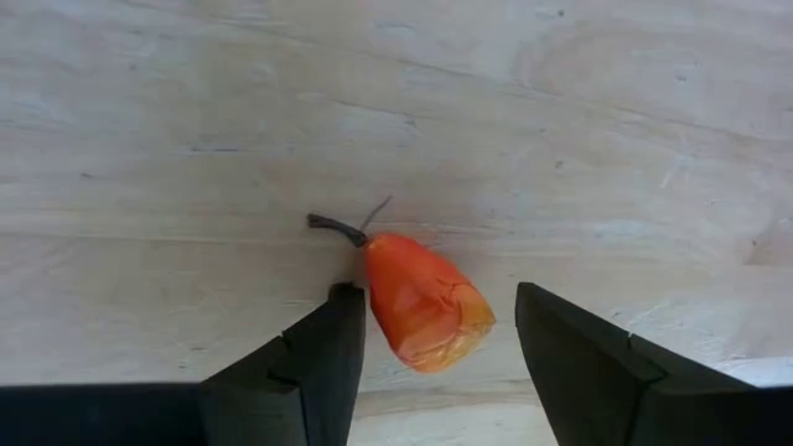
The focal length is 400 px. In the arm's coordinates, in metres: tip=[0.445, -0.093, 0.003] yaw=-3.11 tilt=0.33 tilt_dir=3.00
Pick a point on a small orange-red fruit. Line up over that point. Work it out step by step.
Small orange-red fruit: at (424, 304)
Spot straight below the gripper: (436, 297)
Offset right in the image ≈ -0.009 m
Offset up in the image ≈ 0.009 m
Image right, in the arm's axes = (cos(yaw), sin(yaw)) = (cos(-3.11), sin(-3.11)) = (-1.000, -0.032)
Image up, in the arm's axes = (-sin(yaw), cos(yaw)) = (0.032, -1.000)
Move = offset right · image right + offset up · image up = -0.009 · (-1.000, -0.032) + 0.009 · (0.032, -1.000) = (0.009, -0.009) m
Target = tip + move = (0.445, -0.093) + (0.009, -0.009) = (0.454, -0.102) m
Length of the move = √(0.009² + (-0.009)²) = 0.013 m
Lined up before the move (within 0.02 m)? 0.013 < 0.02, so yes
